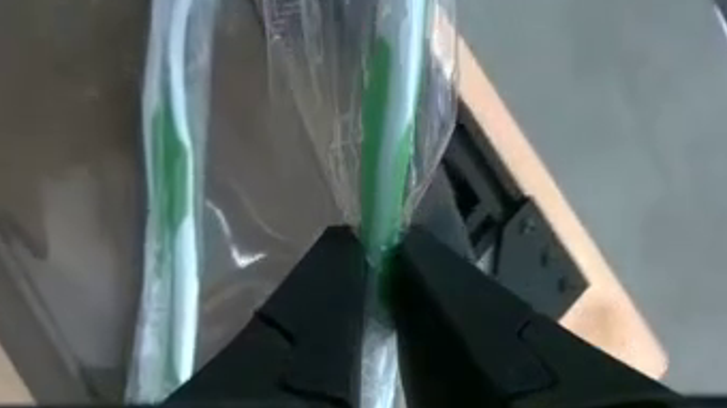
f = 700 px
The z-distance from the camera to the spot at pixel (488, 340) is 7 centimetres.
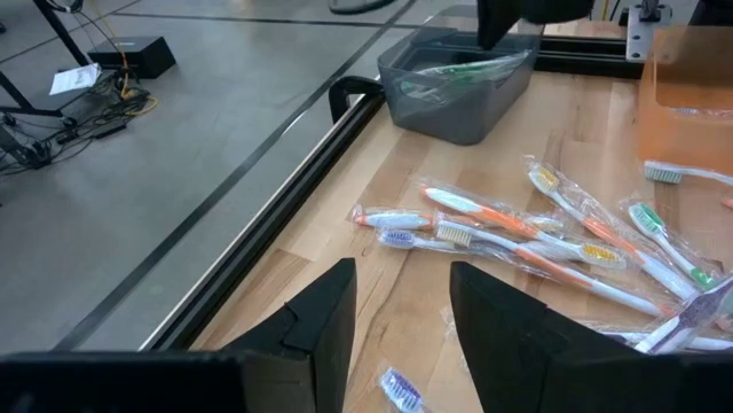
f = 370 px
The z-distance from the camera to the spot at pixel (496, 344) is 8 centimetres.
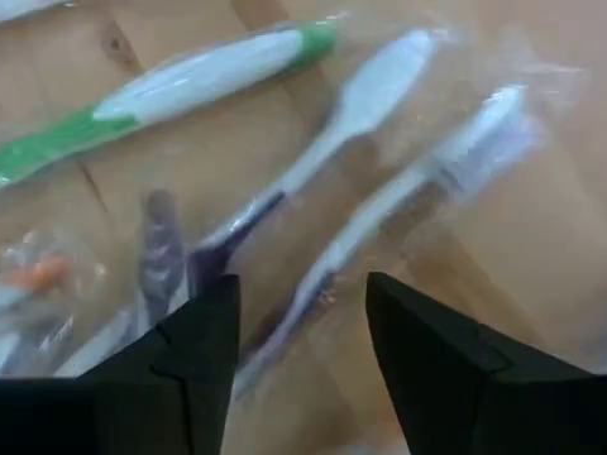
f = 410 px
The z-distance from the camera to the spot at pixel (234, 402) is 11 centimetres.
